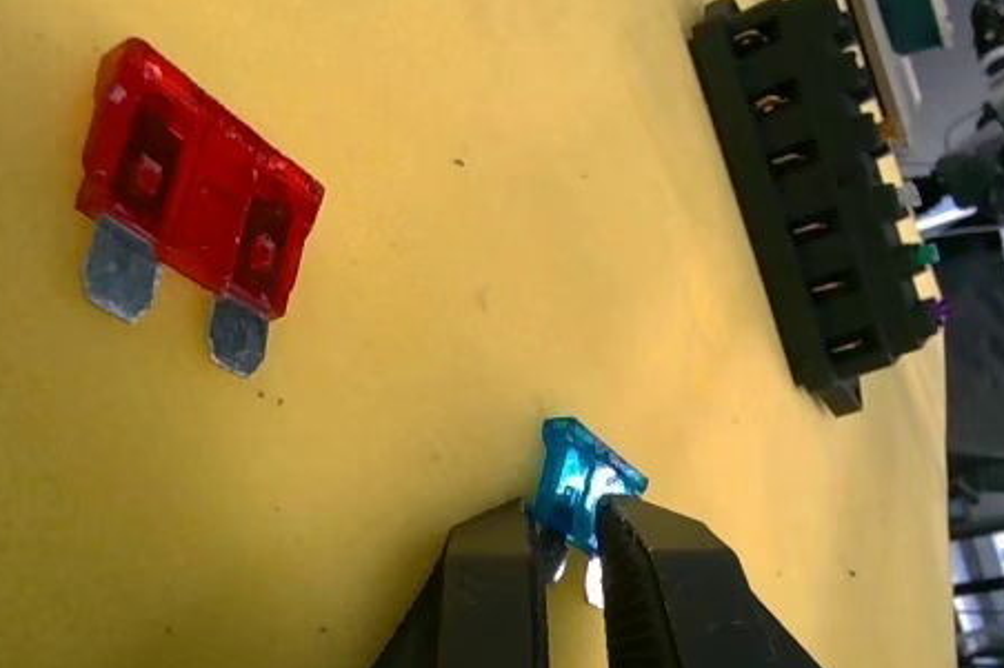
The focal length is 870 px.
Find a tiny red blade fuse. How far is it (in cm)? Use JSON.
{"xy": [187, 191], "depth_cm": 7.4}
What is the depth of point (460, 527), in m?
0.094
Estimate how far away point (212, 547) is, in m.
0.072
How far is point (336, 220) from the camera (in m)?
0.092
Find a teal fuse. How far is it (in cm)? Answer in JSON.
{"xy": [583, 471], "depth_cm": 11.1}
